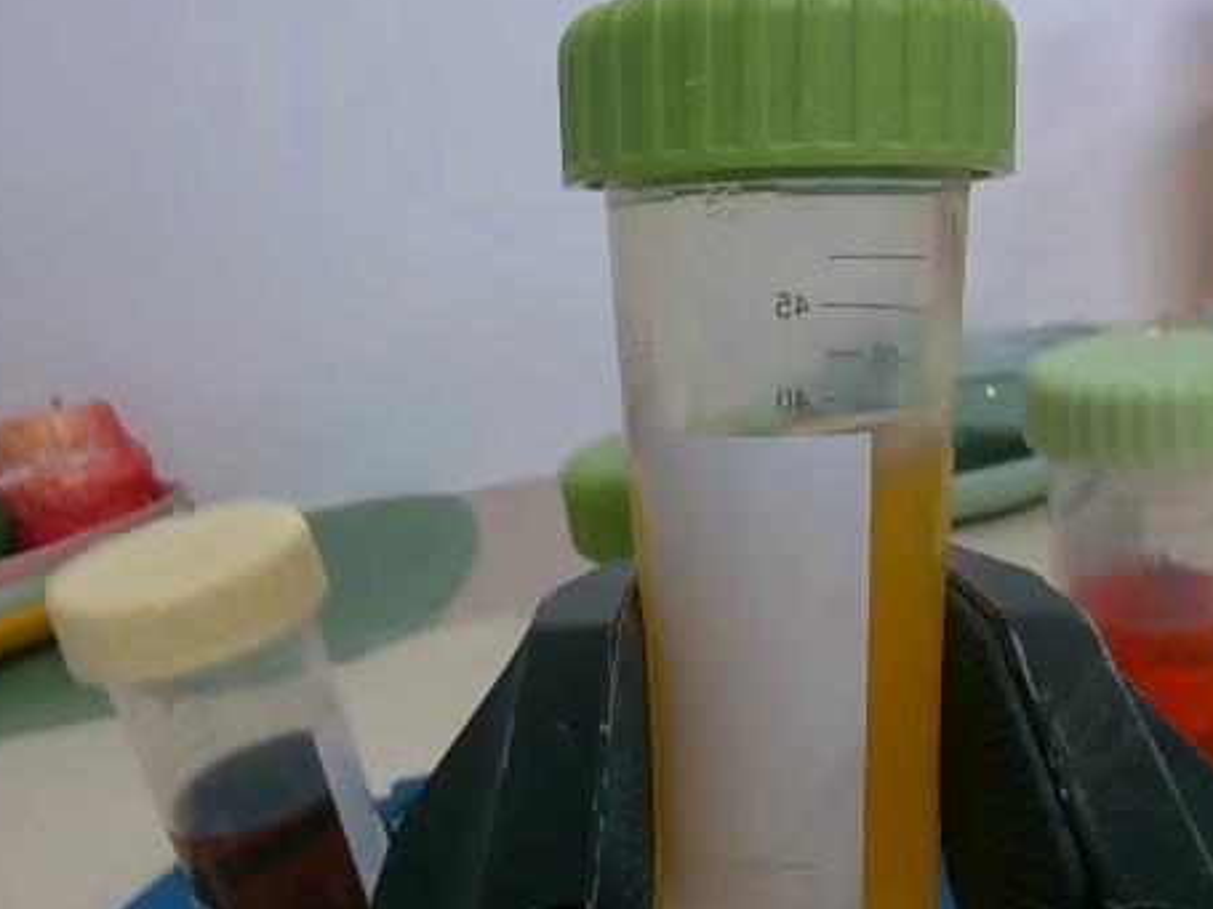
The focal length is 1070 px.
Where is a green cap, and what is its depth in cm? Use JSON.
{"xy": [811, 70], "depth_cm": 6.5}
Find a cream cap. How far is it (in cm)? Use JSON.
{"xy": [171, 598], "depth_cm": 13.6}
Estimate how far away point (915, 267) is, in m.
0.073
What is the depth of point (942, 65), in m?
0.068
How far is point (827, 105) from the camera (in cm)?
6.6
